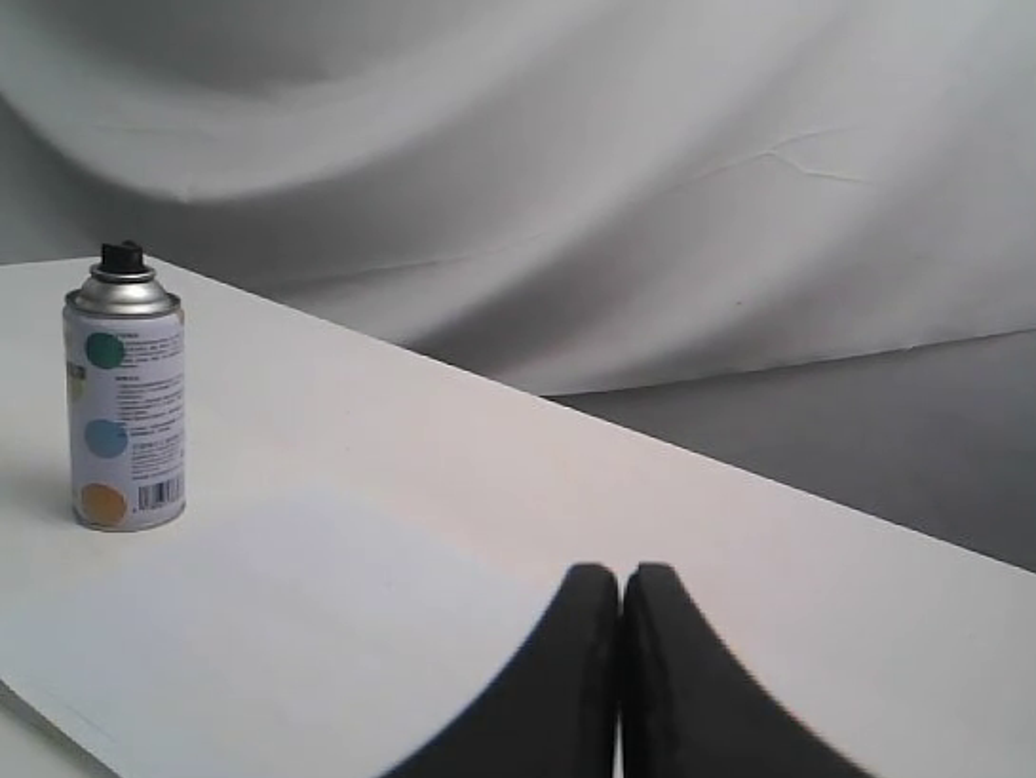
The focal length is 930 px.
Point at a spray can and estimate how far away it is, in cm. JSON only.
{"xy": [124, 324], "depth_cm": 51.2}
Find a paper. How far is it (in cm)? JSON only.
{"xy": [255, 666], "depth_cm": 44.7}
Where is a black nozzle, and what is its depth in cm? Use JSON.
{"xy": [120, 257], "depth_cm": 52.0}
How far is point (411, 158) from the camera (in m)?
1.18
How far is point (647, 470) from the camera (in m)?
0.73
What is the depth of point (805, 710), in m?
0.48
